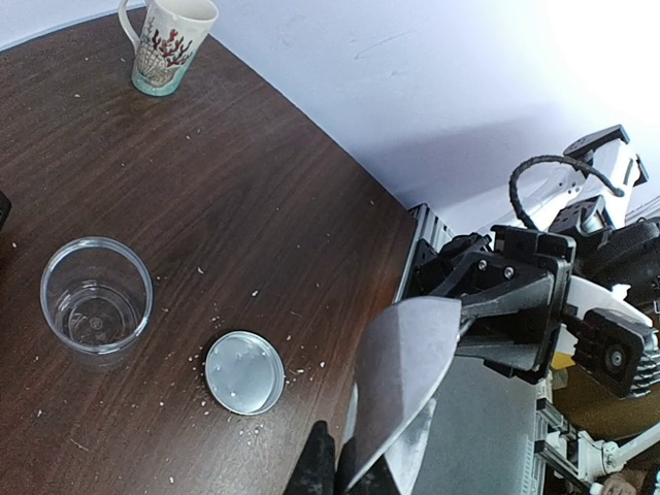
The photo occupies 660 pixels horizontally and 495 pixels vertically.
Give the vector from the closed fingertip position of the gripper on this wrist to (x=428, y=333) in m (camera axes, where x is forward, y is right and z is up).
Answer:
(0.010, 0.026, 0.030)

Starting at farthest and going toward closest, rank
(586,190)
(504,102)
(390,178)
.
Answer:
(390,178) > (504,102) > (586,190)

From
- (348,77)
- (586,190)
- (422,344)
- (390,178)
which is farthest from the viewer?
(390,178)

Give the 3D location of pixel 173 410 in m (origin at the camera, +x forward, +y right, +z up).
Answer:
(0.278, -0.154, -0.143)

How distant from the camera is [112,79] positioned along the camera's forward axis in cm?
37.7

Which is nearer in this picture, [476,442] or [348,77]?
[476,442]

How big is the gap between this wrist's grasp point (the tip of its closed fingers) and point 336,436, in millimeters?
318

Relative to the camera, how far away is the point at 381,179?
745mm

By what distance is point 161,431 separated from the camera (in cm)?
26.1

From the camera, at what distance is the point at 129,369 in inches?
10.59

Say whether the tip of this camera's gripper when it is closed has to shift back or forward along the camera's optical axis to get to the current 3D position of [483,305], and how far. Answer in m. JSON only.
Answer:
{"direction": "forward", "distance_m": 0.073}

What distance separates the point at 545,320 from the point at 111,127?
19.21 inches

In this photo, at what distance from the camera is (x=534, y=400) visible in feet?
2.30

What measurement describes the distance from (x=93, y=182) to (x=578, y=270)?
47.9 centimetres

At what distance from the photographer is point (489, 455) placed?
1.692ft

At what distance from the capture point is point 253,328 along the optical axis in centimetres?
37.0

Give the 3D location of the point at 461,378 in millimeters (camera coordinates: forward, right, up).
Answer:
(556, 214, -211)

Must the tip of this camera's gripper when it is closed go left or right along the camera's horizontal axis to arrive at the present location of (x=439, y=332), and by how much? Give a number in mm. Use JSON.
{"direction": "right", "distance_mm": 30}

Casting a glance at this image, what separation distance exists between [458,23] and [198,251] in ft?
1.78

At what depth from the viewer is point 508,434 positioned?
0.58m

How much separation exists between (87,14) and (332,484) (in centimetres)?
70.3

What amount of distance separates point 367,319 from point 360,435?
41.2 centimetres

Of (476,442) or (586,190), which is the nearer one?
(586,190)

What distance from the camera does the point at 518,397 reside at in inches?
25.78

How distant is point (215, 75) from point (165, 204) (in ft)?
0.94

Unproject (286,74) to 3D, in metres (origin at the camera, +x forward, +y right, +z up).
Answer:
(0.647, -0.110, 0.379)

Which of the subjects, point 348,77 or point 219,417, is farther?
point 348,77
